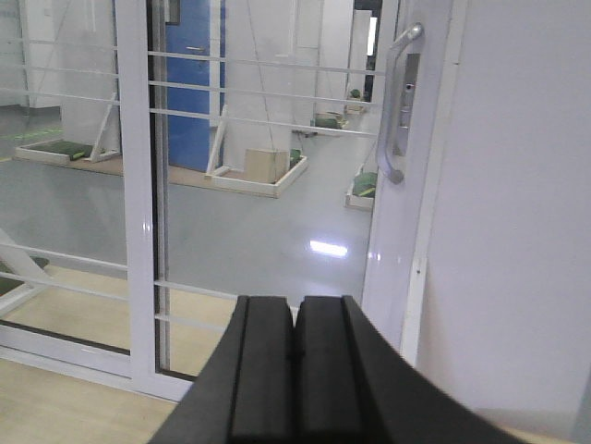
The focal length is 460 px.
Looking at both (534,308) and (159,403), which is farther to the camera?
(159,403)

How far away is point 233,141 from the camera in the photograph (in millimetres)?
1100

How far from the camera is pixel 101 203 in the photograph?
1.273 meters

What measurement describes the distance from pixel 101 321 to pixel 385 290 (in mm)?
892

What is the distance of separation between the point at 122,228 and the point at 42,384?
566 millimetres

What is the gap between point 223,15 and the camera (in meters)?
1.035

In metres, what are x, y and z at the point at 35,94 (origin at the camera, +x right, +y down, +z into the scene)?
(-0.663, -0.288, 1.195)

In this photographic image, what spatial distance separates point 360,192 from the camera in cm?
105.5

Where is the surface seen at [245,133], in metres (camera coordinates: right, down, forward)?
(-0.112, -0.173, 1.086)

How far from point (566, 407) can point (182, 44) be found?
1214mm

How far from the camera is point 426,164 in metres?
0.991

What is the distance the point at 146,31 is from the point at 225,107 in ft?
0.817

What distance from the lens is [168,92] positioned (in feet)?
3.610

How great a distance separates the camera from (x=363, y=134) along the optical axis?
0.997 m

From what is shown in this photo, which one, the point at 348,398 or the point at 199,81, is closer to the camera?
the point at 348,398

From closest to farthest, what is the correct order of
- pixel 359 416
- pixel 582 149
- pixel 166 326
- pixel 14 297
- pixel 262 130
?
pixel 359 416 → pixel 582 149 → pixel 262 130 → pixel 166 326 → pixel 14 297

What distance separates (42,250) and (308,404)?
1.508 m

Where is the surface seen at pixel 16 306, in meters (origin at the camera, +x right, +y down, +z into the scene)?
(-0.898, 0.327, 1.503)

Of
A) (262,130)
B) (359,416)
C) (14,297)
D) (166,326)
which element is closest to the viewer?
(359,416)

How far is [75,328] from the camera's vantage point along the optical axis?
57.60 inches

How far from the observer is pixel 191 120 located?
1113mm

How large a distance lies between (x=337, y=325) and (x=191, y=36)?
1.074m

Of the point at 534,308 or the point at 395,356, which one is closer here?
the point at 395,356
